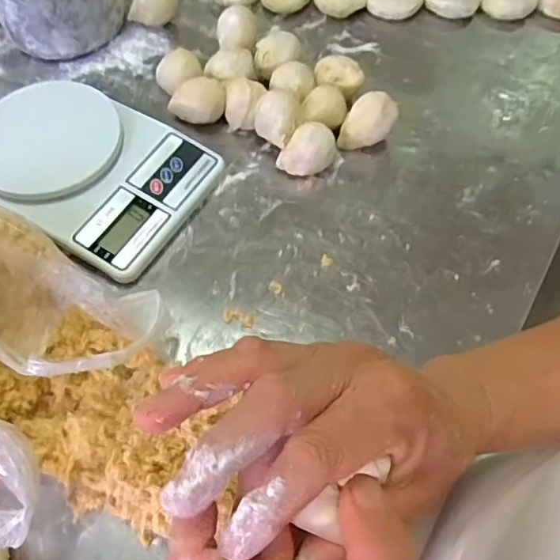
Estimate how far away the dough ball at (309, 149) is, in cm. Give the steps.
Edge pixels: (279, 153), (336, 152)
Physical size ~ 5.2 cm
Apparent size = sqrt((336 - 279)**2 + (153 - 152)**2) = 57 px
Focal length ~ 530 px
Distance from the camera = focal length * physical size / apparent size = 530 * 5.2 / 57 = 48.4 cm
